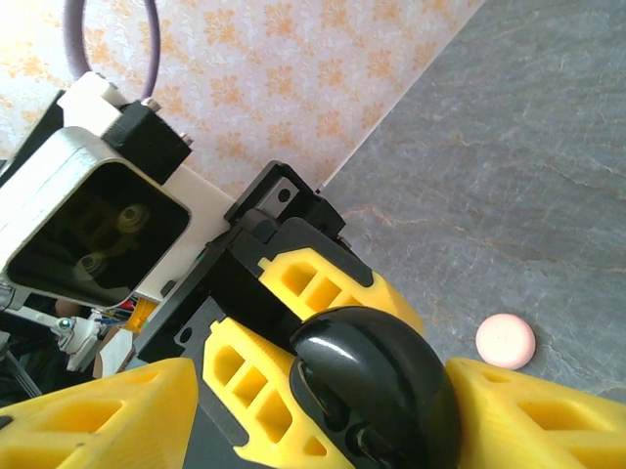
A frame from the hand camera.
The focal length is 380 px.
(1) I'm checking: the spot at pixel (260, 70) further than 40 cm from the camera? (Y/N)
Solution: Y
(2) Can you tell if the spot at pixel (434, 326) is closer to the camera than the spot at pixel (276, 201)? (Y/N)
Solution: N
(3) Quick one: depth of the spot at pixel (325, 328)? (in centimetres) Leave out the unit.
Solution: 8.5
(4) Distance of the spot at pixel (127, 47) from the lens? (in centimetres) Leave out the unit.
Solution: 56.0
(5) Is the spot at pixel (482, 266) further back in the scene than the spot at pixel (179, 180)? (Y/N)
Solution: Y
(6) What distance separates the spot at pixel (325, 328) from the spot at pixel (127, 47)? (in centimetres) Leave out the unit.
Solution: 62.6
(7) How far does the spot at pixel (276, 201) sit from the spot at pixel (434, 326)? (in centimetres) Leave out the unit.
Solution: 30.8
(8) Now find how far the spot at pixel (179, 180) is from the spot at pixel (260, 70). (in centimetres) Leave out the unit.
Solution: 56.0
